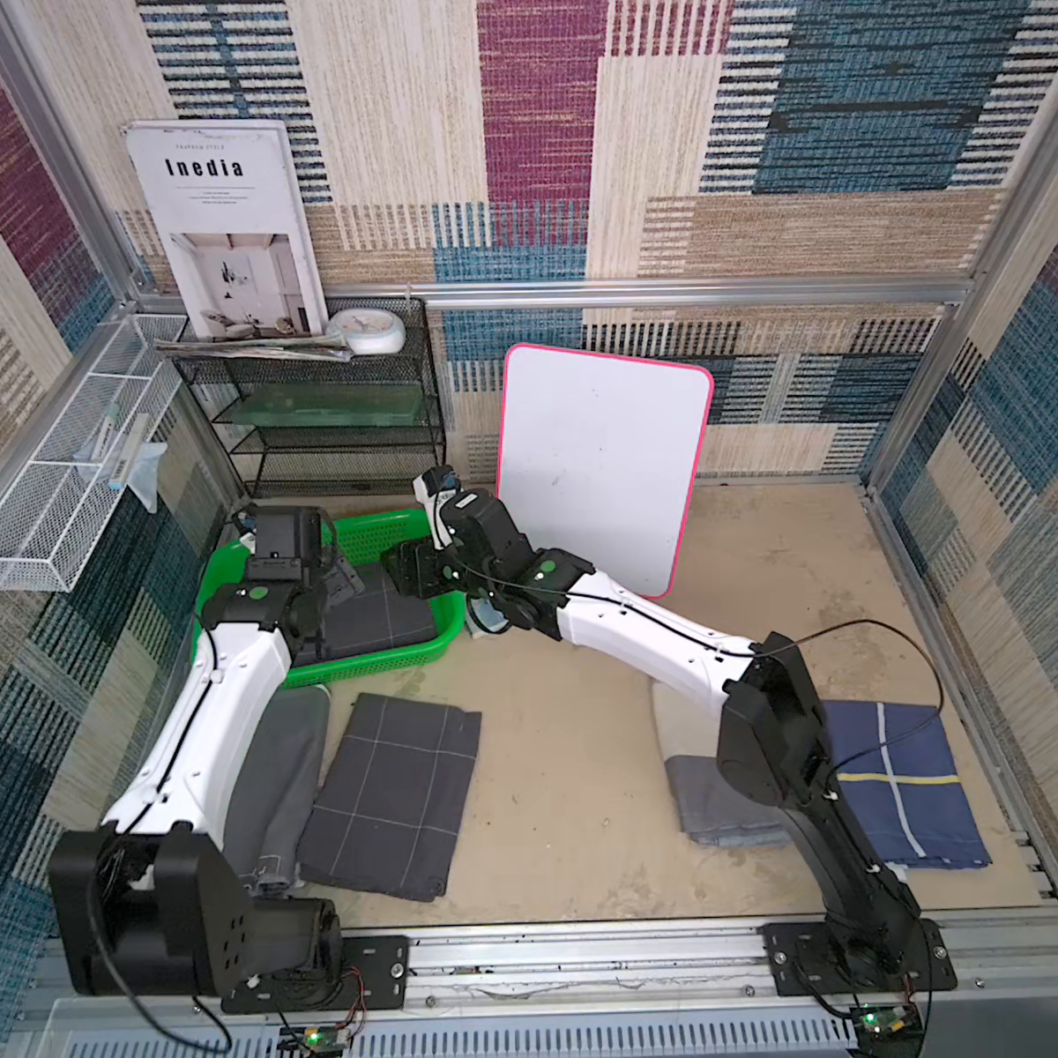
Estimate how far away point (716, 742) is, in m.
0.556
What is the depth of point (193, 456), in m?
1.137
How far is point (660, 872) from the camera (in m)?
0.821
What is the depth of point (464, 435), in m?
1.178
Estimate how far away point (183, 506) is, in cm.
109.8
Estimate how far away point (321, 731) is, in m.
0.908
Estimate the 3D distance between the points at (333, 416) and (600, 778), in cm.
62.5
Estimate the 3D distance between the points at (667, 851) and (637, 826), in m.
0.045
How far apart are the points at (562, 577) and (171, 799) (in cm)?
37.7
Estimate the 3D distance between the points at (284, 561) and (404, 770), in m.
0.392
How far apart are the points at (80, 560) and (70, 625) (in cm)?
18.5
